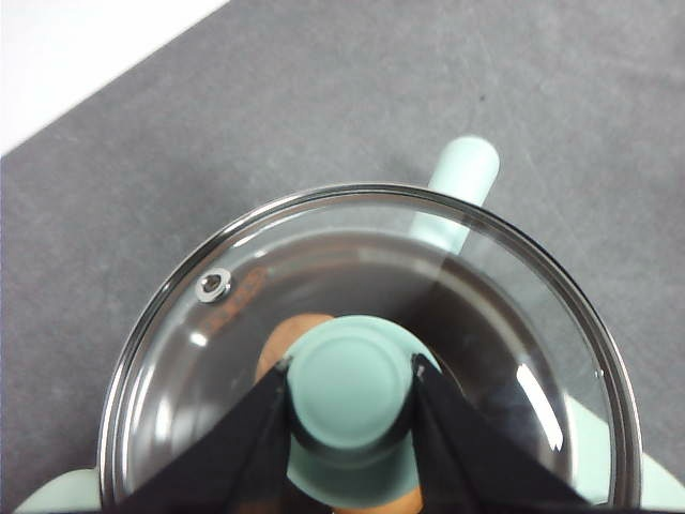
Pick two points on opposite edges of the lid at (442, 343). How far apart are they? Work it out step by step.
True size ≈ 15.1 cm
Opposite edges: (128, 342), (613, 344)
Size in pixels = √((613 - 128)² + (344 - 342)²) = 485 px
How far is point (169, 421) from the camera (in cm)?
15.7
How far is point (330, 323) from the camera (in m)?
0.115
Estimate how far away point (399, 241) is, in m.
0.173
